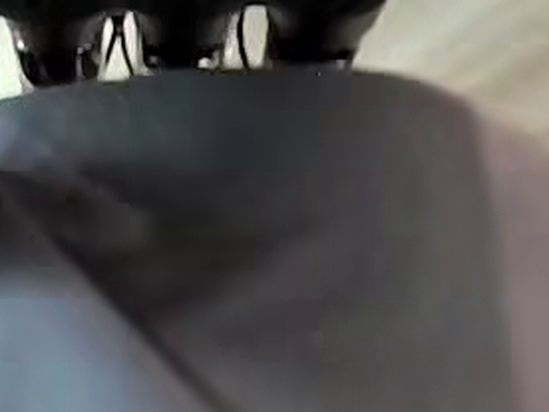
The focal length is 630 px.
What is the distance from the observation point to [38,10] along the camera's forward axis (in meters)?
0.144

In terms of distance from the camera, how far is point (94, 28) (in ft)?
0.513

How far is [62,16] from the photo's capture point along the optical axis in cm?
15.9

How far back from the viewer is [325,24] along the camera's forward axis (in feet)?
0.673
